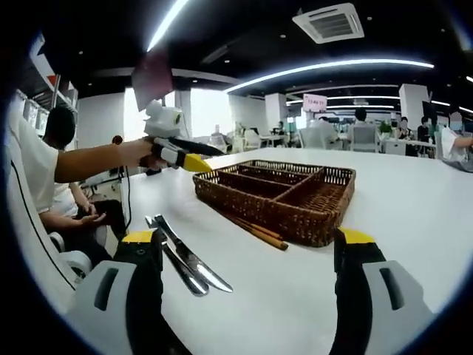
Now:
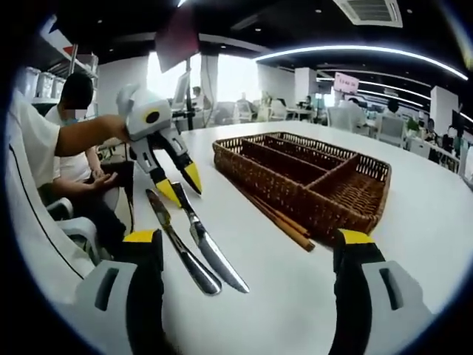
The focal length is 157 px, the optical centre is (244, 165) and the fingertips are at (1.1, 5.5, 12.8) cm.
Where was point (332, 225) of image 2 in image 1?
[298, 227]
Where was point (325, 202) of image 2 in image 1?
[289, 208]
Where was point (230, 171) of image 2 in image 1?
[210, 199]
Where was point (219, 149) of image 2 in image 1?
[199, 180]
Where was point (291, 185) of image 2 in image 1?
[260, 200]
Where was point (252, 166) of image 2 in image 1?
[228, 192]
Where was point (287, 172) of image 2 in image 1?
[259, 193]
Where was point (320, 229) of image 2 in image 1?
[291, 232]
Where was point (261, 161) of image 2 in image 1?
[237, 187]
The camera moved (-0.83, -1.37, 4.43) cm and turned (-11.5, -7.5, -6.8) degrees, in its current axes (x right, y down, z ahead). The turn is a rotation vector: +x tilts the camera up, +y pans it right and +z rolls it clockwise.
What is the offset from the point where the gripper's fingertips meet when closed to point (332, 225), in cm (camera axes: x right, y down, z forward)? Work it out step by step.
Match in image 1: (298, 227)
Lens distortion: too large to triangulate
Estimated depth ~ 14.1 cm
Right of the camera ~ 9.4 cm
Down from the camera ~ 6.5 cm
From the fingertips = (right, down, depth) - fingertips = (9.4, 6.5, 14.1) - (1.1, 5.5, 12.8) = (8.3, 1.0, 1.3) cm
Between the fingers? no
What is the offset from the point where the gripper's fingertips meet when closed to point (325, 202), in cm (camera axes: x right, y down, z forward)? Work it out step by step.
Match in image 1: (289, 208)
Lens distortion: too large to triangulate
Estimated depth ~ 14.7 cm
Right of the camera ~ 8.5 cm
Down from the camera ~ 3.9 cm
From the fingertips = (right, down, depth) - fingertips = (8.5, 3.9, 14.7) - (1.1, 5.5, 12.8) = (7.4, -1.6, 1.9) cm
Between the fingers? no
